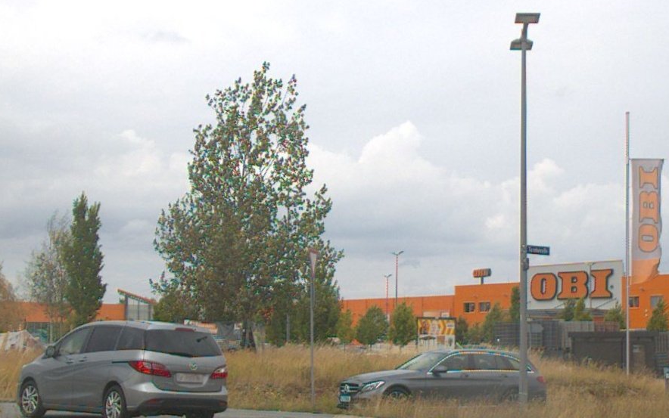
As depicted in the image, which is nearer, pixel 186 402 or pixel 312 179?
pixel 186 402

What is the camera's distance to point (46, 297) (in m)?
57.3

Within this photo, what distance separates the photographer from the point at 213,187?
4559cm

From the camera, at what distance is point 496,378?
25.9m

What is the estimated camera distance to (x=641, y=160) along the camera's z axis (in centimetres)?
4391

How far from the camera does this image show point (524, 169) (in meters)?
22.7

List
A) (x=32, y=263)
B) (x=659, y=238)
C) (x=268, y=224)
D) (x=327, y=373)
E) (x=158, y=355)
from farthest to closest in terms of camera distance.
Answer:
1. (x=32, y=263)
2. (x=268, y=224)
3. (x=659, y=238)
4. (x=327, y=373)
5. (x=158, y=355)

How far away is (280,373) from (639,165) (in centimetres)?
1775

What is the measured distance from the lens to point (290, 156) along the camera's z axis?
44968mm

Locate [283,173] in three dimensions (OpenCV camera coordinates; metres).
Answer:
(-1.91, -1.28, 46.29)

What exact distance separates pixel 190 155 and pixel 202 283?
505cm

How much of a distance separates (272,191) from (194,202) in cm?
311

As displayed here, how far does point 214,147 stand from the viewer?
148ft

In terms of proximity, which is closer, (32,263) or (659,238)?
(659,238)

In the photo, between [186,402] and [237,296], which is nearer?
[186,402]

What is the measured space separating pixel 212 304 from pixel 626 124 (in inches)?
647

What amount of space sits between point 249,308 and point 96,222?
29.2ft

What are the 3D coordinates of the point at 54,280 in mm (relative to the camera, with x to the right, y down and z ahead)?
(-13213, 3245, 58013)

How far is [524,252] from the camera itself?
22485 mm

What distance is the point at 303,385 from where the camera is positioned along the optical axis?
106ft

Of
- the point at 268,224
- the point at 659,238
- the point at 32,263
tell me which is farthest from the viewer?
the point at 32,263

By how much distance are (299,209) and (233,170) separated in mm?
2857

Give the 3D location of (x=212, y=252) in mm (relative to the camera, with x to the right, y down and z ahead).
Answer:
(-4291, 1445, 43122)
